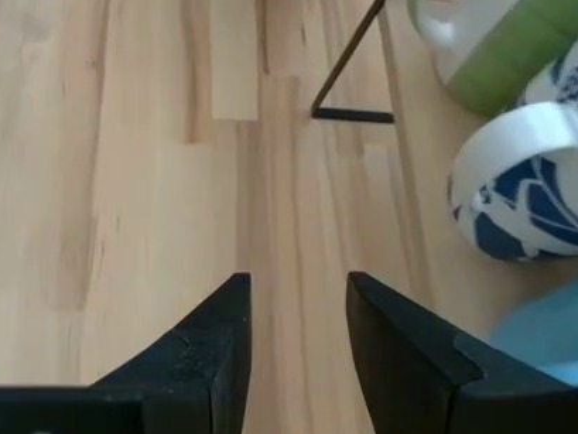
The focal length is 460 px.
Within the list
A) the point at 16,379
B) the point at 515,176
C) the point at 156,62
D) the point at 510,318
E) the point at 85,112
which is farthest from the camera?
the point at 156,62

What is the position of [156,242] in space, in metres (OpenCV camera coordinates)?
(-0.103, 0.020, 0.349)

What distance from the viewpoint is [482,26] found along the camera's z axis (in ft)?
0.727

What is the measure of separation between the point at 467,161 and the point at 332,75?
22.0 cm

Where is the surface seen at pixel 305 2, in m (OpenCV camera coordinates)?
(0.017, -0.219, 0.467)

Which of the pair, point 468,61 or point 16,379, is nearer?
point 468,61

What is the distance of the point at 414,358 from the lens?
0.071 m

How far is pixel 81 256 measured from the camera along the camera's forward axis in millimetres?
332

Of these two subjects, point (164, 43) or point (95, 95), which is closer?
point (95, 95)

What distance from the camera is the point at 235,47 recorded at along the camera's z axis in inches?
16.84

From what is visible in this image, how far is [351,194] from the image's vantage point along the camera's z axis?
406mm

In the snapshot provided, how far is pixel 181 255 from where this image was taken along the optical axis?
352 mm

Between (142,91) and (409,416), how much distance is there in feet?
1.228

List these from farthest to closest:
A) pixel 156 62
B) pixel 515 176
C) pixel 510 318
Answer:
pixel 156 62, pixel 510 318, pixel 515 176

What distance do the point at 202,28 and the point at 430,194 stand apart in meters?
0.287

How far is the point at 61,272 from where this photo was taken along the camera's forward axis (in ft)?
1.067

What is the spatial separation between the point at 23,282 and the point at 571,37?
35.1 cm

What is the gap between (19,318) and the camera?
0.308m

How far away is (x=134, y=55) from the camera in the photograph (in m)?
0.399

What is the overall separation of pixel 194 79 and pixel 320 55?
127mm

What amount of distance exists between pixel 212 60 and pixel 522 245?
0.312m

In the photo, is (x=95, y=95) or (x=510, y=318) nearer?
(x=510, y=318)

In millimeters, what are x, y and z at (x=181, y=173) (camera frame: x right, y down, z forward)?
(-89, -36, 374)
